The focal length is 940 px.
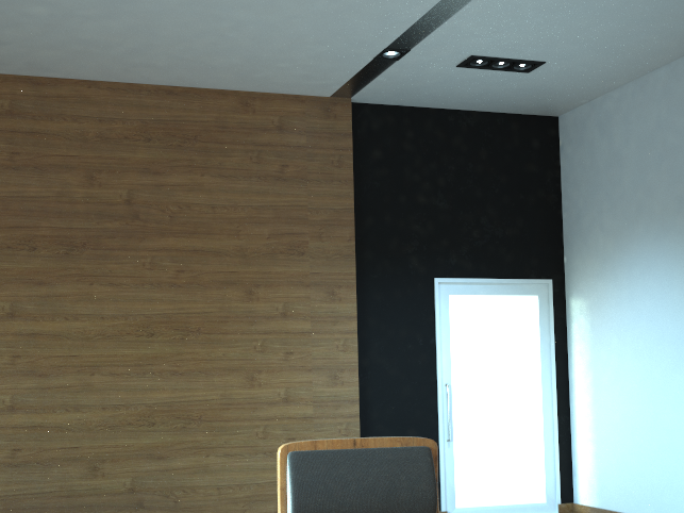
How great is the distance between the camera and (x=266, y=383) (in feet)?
25.4

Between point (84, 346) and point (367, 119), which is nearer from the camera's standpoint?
point (84, 346)

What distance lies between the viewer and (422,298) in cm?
845

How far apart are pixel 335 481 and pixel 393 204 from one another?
6.41m

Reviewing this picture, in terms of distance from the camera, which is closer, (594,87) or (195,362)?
(195,362)

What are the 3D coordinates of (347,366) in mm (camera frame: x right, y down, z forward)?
(45, 939, 8015)

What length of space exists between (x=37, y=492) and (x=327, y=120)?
3903 millimetres

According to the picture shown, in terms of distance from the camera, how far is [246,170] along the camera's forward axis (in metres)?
7.93

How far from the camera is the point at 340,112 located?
8.31m

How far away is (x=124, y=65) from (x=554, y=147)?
163 inches

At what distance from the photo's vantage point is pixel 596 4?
653 centimetres

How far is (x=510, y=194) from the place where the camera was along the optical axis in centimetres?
890

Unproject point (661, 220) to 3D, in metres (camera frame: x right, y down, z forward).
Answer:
(2.54, -0.27, 7.79)

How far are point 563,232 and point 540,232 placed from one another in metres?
0.24

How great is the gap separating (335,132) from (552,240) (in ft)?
7.68

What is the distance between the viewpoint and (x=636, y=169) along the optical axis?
810 cm

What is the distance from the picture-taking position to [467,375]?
854 cm

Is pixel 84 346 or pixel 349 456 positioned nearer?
pixel 349 456

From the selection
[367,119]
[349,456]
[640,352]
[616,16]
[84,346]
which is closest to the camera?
[349,456]

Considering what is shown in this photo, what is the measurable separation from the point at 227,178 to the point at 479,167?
2415 mm

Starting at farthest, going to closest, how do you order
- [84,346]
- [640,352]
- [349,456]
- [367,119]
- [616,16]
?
[367,119] → [640,352] → [84,346] → [616,16] → [349,456]

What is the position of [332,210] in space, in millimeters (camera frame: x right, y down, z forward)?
(-86, -394, 8154)

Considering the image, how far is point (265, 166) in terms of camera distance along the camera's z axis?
26.2 ft
